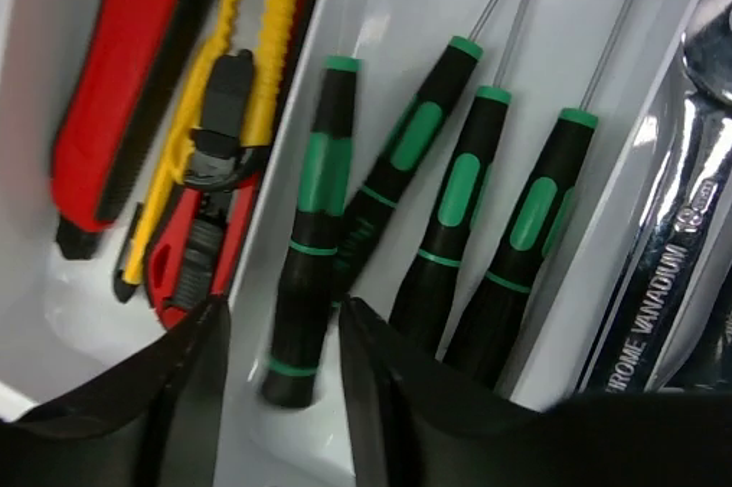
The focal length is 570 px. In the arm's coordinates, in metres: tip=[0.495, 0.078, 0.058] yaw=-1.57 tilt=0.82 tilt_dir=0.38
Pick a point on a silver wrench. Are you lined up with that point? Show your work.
Silver wrench: pixel (669, 274)
Spot straight below the gripper: (295, 300)
Error right in the image ≈ 0.094 m
Error up in the image ≈ 0.009 m
Image right, in the arm's axes = (cos(yaw), sin(yaw)) = (cos(-1.57), sin(-1.57)) = (0.001, -1.000)
Image up, in the arm's axes = (-sin(yaw), cos(yaw)) = (1.000, 0.001)
Move = error right × image right + error up × image up = 0.094 × (0.001, -1.000) + 0.009 × (1.000, 0.001) = (0.009, -0.094) m
Target = tip + move = (0.495, 0.078) + (0.009, -0.094) = (0.504, -0.016) m
Length of the move = √(0.009² + (-0.094)²) = 0.094 m
Lined up (within 0.02 m)? 0.094 ≥ 0.02, so no
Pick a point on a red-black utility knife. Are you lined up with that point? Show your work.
Red-black utility knife: pixel (136, 59)
Spot straight below the gripper: (295, 300)
Error right in the image ≈ -0.060 m
Error up in the image ≈ 0.072 m
Image right, in the arm's axes = (cos(yaw), sin(yaw)) = (cos(-1.57), sin(-1.57)) = (0.001, -1.000)
Image up, in the arm's axes = (-sin(yaw), cos(yaw)) = (1.000, 0.001)
Move = error right × image right + error up × image up = -0.060 × (0.001, -1.000) + 0.072 × (1.000, 0.001) = (0.072, 0.060) m
Target = tip + move = (0.495, 0.078) + (0.072, 0.060) = (0.567, 0.138) m
Length of the move = √(0.072² + 0.060²) = 0.094 m
Lined up (within 0.02 m)? 0.094 ≥ 0.02, so no
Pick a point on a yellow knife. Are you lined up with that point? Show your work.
Yellow knife: pixel (258, 2)
Spot straight below the gripper: (295, 300)
Error right in the image ≈ -0.015 m
Error up in the image ≈ 0.085 m
Image right, in the arm's axes = (cos(yaw), sin(yaw)) = (cos(-1.57), sin(-1.57)) = (0.001, -1.000)
Image up, in the arm's axes = (-sin(yaw), cos(yaw)) = (1.000, 0.001)
Move = error right × image right + error up × image up = -0.015 × (0.001, -1.000) + 0.085 × (1.000, 0.001) = (0.085, 0.015) m
Target = tip + move = (0.495, 0.078) + (0.085, 0.015) = (0.580, 0.093) m
Length of the move = √(0.085² + 0.015²) = 0.086 m
Lined up (within 0.02 m)? 0.086 ≥ 0.02, so no
